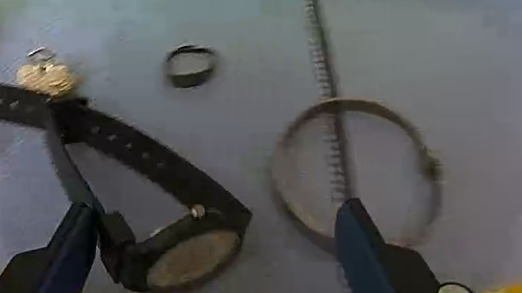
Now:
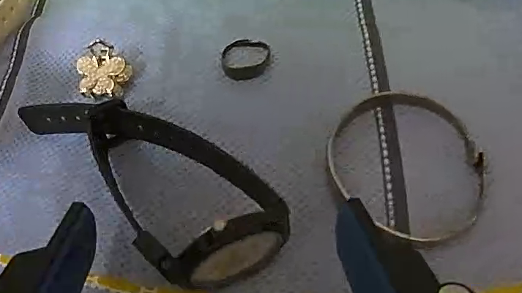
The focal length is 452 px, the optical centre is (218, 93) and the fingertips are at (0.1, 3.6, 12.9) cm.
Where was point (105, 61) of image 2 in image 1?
[46, 69]
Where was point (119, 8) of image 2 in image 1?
[64, 14]
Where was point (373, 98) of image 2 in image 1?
[323, 104]
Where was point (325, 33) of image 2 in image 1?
[274, 38]
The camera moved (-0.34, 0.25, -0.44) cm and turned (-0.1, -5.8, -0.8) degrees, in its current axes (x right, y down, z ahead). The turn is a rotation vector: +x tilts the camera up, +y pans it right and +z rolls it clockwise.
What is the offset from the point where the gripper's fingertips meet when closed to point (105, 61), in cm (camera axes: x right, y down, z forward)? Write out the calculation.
Match in image 1: (46, 69)
Lens distortion: small
With the camera's turn undone = (46, 69) rotated by (0.1, 5.8, 0.8) degrees = (97, 67)
Parallax in x = 97 - 105 = -8 px, too small to triangulate
Depth by eye ≈ 17.8 cm
Right of the camera ≈ -4.6 cm
Down from the camera ≈ -1.3 cm
Offset = (right, down, depth) - fingertips = (-4.6, -1.3, 17.8) - (0.1, 3.6, 12.9) = (-4.7, -4.9, 4.9) cm
Is that point where the fingertips would close? no
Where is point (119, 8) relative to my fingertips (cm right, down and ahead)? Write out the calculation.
Match in image 1: (64, 14)
Lens distortion: small
With the camera's turn undone = (64, 14) rotated by (0.1, 5.8, 0.8) degrees = (115, 14)
Parallax in y = 14 - 8 = 6 px, too small to triangulate
Depth by eye ≈ 21.3 cm
Right of the camera ≈ -4.8 cm
Down from the camera ≈ -4.2 cm
Offset = (right, down, depth) - fingertips = (-4.8, -4.2, 21.3) - (0.1, 3.6, 12.9) = (-4.9, -7.8, 8.4) cm
Is that point where the fingertips would close? no
